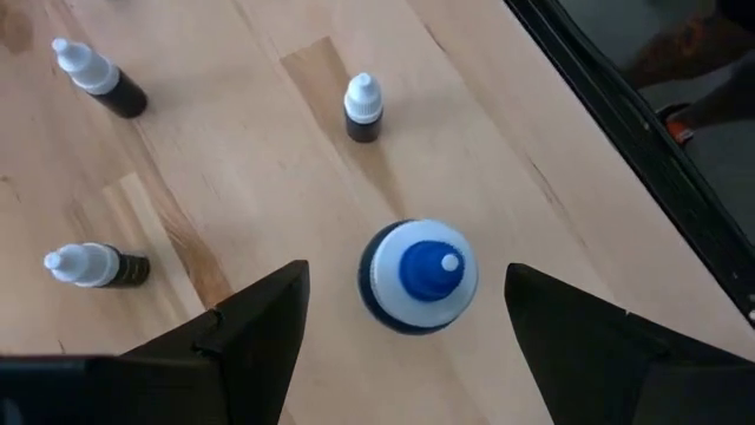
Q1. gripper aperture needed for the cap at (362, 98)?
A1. about 1.6 centimetres

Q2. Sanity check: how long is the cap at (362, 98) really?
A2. about 2.3 centimetres

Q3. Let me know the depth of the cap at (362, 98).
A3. about 16.3 centimetres

